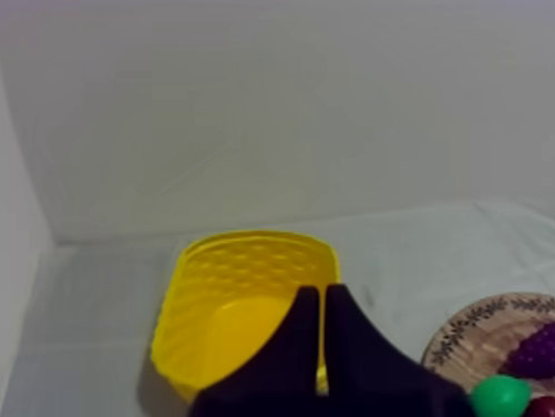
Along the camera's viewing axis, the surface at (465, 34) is 0.609 meters out.
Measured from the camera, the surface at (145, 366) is 0.506 meters away.
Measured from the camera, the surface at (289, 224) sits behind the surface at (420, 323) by 0.194 meters.
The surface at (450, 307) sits 0.559 meters from the camera.
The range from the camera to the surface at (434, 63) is 0.631 meters.
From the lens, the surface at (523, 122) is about 0.694 meters away.
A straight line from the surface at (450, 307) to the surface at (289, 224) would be 0.306 meters long.
